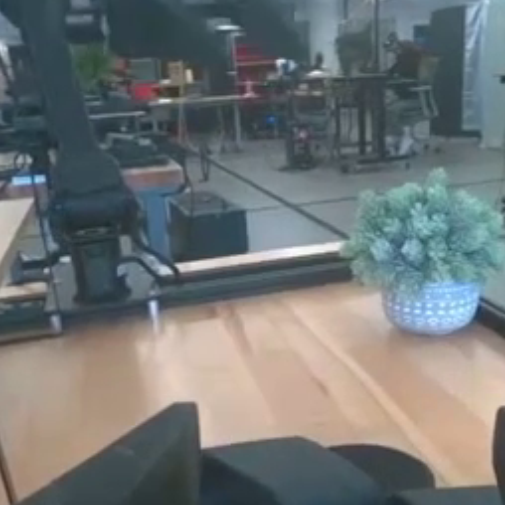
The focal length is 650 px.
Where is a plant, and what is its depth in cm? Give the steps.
Position in the image: (428, 235)
Edge pixels: (347, 242), (502, 220)
Apparent size = sqrt((502 - 347)**2 + (242 - 220)**2) = 157 px
Actual size ~ 14.3 cm
Distance = focal length * actual size / apparent size = 650 * 14.3 / 157 = 59.2 cm
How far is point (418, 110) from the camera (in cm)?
459.9
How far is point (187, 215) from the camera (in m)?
2.547
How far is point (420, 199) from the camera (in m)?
0.591
